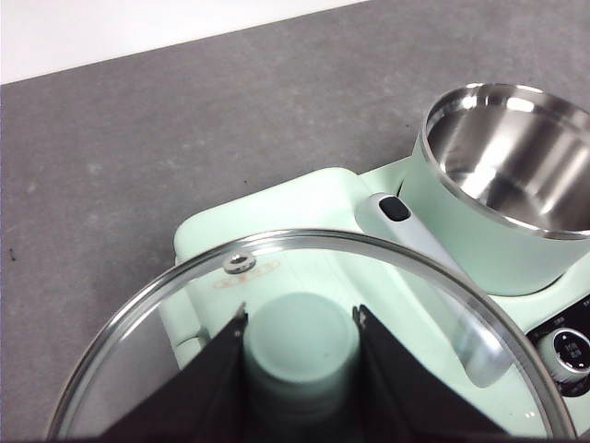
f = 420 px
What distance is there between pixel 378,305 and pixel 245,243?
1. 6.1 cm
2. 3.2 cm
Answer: 1. 6.1 cm
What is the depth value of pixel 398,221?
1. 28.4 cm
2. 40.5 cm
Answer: 1. 28.4 cm
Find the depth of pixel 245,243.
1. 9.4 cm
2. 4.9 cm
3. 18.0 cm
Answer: 3. 18.0 cm
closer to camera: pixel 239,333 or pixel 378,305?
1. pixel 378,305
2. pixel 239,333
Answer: 2. pixel 239,333
